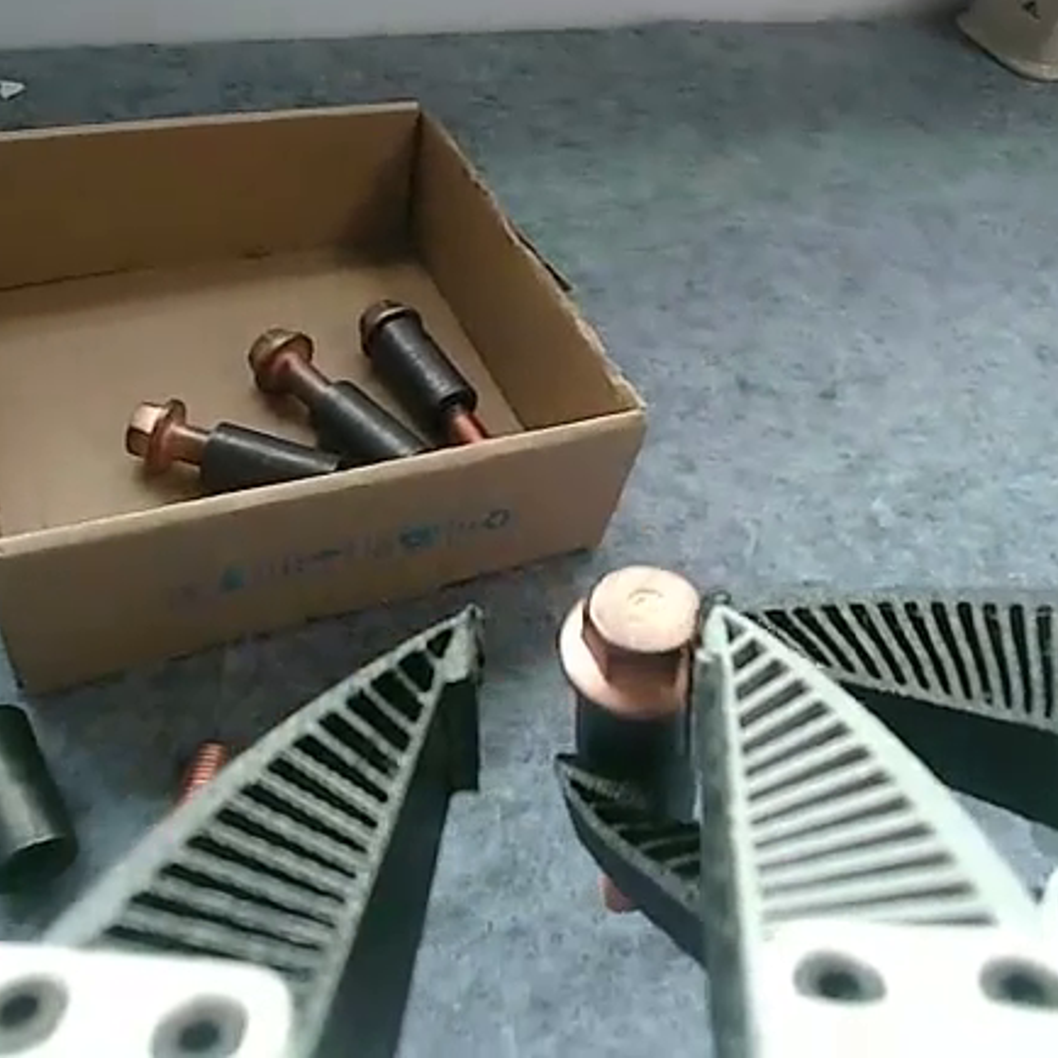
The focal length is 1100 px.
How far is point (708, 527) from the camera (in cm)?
32.3
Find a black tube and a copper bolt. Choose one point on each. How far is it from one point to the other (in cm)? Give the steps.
Black tube: pixel (3, 791), depth ≈ 21.9 cm
Copper bolt: pixel (162, 437), depth ≈ 28.6 cm
Gap across the image ≈ 7.3 cm
Depth gap = 28.6 − 21.9 = 6.7 cm
Straight-line distance = √(gap across the image² + depth gap²) = √(7.3² + 6.7²) = 9.9 cm
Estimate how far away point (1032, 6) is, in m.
0.572
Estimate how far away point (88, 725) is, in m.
0.248
